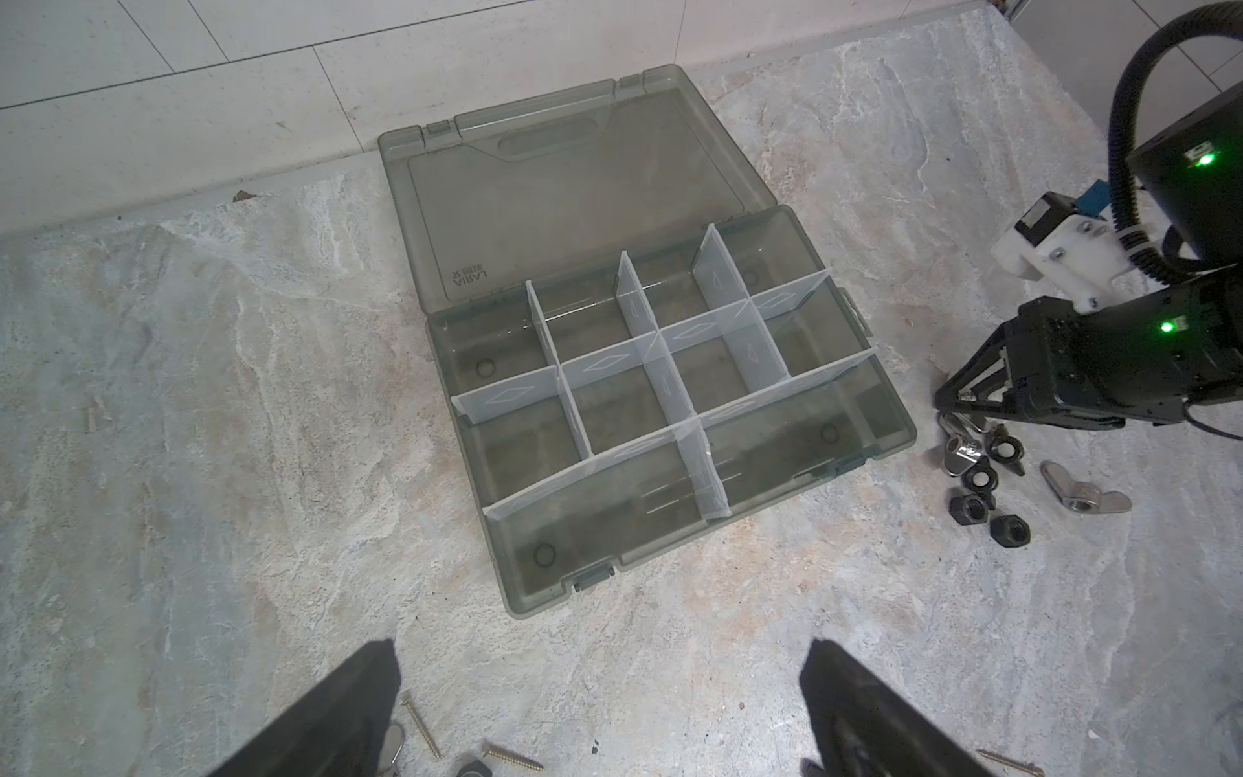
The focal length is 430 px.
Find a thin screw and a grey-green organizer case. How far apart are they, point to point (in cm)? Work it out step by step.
Thin screw: at (408, 708), depth: about 27.7 cm
Grey-green organizer case: at (667, 381), depth: about 31.5 cm
Offset across the image: about 26.0 cm
Depth offset = 31.5 - 27.7 = 3.8 cm
Straight-line distance = sqrt(offset across the image^2 + depth offset^2) = sqrt(26.0^2 + 3.8^2) = 26.3 cm
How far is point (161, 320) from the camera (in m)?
0.34
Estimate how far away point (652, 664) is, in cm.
29.4
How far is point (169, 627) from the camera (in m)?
0.28
